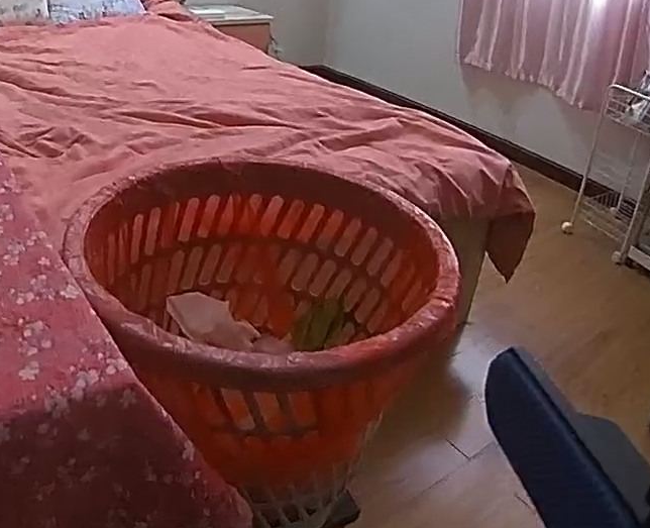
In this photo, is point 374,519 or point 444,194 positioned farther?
point 444,194

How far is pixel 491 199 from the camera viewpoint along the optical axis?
4.335 feet

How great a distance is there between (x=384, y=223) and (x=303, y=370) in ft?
0.712

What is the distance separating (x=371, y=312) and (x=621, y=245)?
1845mm

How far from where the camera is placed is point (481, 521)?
108.5 centimetres

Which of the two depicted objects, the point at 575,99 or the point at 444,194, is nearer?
the point at 444,194

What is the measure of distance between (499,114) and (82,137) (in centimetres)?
206.1

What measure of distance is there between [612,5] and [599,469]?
8.079 feet

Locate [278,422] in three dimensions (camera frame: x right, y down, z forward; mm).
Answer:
(-25, 91, 348)

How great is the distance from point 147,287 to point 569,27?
7.560 ft

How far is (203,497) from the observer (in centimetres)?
31.4

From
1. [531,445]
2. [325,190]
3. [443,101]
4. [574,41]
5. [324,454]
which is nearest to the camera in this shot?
[531,445]

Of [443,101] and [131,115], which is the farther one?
[443,101]

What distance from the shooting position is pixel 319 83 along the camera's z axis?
5.674ft

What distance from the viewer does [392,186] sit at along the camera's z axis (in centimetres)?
115.7

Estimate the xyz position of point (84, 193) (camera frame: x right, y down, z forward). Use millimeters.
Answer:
(-386, -110, 942)

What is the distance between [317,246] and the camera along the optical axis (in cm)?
56.7

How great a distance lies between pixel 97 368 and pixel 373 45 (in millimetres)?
3153

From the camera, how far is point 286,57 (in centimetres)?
334.2

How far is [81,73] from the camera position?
1.641 meters

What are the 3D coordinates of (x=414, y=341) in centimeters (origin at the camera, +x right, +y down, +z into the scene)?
(5.3, 4.6, 36.3)

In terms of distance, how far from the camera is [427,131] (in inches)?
55.60

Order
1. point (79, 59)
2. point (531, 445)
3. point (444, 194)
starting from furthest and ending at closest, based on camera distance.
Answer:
1. point (79, 59)
2. point (444, 194)
3. point (531, 445)
